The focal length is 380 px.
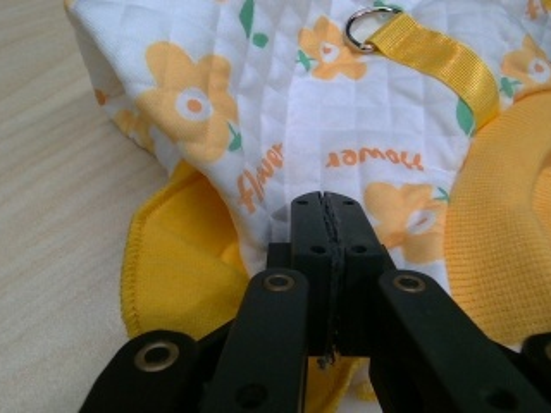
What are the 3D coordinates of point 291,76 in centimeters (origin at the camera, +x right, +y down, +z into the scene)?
(0.6, -4.7, 13.4)

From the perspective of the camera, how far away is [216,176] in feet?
0.288

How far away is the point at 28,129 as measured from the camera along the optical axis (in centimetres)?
13.3

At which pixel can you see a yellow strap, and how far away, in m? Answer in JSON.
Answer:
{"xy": [443, 59], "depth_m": 0.120}

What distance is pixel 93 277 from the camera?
4.34 inches

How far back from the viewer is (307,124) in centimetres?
12.0

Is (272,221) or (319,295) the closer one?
(319,295)

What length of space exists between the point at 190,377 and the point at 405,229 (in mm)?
63

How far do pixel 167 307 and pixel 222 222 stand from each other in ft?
0.083

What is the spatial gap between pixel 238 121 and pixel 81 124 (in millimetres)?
72

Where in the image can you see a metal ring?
(364, 21)

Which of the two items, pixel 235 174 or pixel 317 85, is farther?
pixel 317 85

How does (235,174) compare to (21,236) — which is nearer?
(235,174)

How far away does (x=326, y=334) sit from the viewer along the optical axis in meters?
0.078

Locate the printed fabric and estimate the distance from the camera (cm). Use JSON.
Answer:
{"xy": [210, 85], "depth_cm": 9.3}

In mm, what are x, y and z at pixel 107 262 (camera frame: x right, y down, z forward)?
(-50, 17, 113)

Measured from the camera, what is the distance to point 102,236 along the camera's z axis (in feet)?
0.383

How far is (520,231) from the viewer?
85mm

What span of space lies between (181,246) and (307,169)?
4.2 centimetres

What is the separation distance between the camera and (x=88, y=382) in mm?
97
